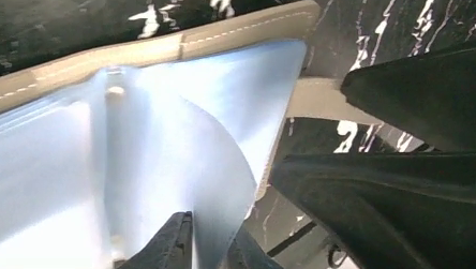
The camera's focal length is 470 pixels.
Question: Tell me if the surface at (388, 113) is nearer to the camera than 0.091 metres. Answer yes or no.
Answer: No

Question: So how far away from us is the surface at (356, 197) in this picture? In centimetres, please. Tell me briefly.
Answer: Seen from the camera, the surface at (356, 197) lies at a depth of 14.5 centimetres.

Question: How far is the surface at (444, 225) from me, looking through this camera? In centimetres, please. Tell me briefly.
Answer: The range from the camera to the surface at (444, 225) is 13.0 centimetres.

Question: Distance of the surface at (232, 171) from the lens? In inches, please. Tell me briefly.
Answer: Looking through the camera, the surface at (232, 171) is about 5.2 inches away.

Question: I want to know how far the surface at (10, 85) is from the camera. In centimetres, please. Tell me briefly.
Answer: The surface at (10, 85) has a depth from the camera of 11.1 centimetres.

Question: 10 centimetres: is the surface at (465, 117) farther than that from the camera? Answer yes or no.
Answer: Yes

